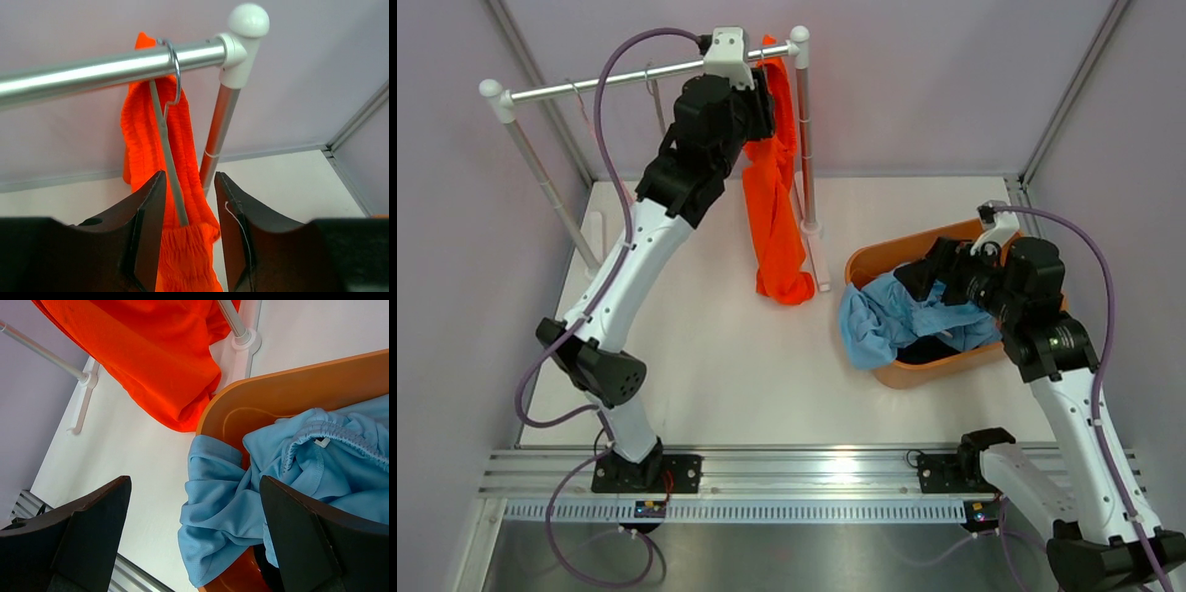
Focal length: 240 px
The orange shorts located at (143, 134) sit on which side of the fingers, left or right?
left
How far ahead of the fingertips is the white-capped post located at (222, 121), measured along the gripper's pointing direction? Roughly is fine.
roughly 0.10 meters
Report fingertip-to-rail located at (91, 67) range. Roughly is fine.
roughly 0.09 meters
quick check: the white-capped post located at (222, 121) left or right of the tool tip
right
